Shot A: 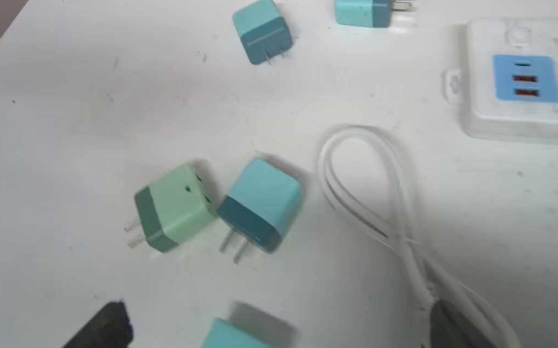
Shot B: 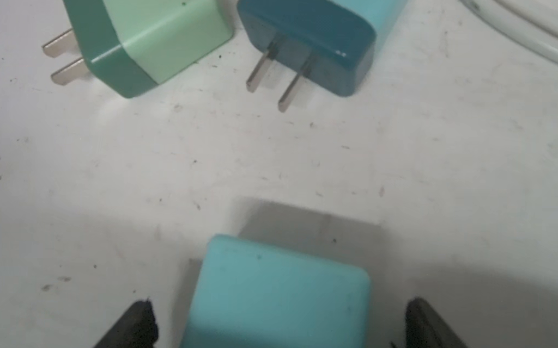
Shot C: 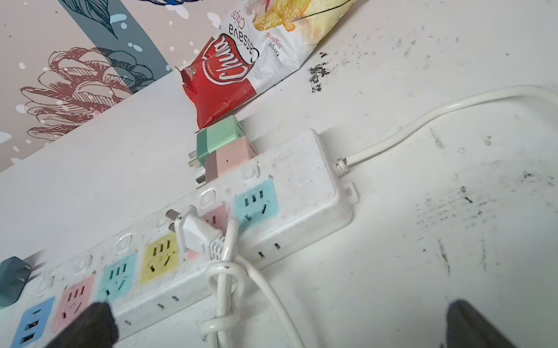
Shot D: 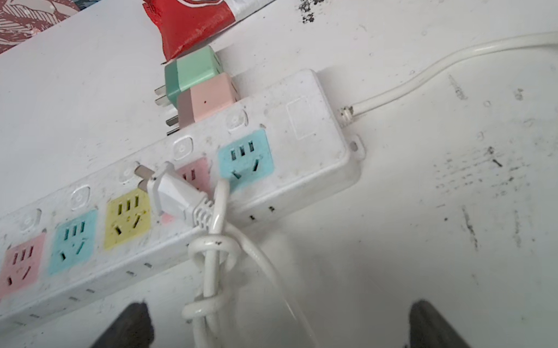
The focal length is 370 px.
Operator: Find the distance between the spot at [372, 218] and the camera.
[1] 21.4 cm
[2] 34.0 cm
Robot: [1]
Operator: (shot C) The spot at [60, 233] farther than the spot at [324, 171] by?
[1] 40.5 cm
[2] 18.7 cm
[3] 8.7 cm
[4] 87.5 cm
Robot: [2]
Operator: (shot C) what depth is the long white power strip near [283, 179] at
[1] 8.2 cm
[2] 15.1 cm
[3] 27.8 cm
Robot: [3]
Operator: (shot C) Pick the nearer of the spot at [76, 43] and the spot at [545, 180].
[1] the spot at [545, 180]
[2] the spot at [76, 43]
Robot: [1]
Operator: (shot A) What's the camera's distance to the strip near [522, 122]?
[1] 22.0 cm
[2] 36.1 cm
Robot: [1]
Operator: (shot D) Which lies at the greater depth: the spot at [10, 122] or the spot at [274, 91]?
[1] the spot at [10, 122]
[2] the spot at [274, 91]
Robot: [1]
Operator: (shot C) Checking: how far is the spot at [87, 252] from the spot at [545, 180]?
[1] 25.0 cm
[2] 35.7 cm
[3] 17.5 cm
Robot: [2]
